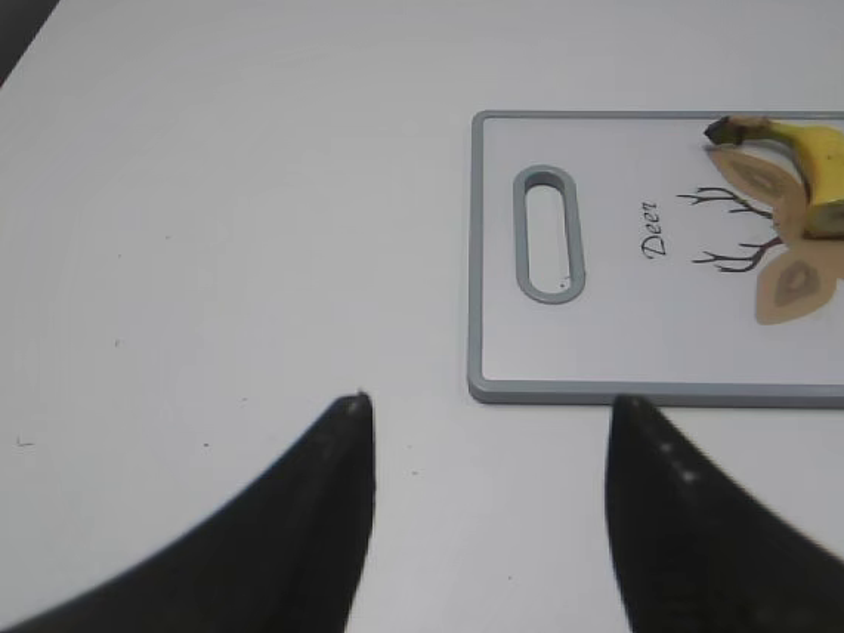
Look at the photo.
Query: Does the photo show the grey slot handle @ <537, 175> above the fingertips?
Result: yes
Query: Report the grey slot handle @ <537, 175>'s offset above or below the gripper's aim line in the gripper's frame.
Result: down: 4.5 centimetres
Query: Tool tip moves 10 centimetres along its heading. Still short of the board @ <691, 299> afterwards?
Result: yes
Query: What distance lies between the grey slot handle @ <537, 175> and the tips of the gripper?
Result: 36.6 centimetres
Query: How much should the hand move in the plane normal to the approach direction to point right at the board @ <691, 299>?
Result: right: 11.6 centimetres and down: 9.4 centimetres
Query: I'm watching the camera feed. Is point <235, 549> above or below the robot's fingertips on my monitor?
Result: below
